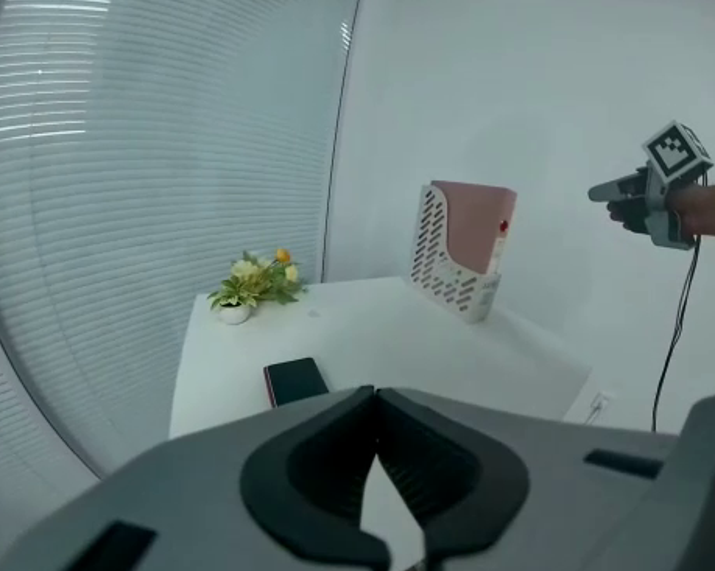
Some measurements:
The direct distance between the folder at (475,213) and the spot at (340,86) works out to 0.752 m.
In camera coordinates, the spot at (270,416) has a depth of 0.079 m.
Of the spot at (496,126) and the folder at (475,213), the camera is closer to the folder at (475,213).
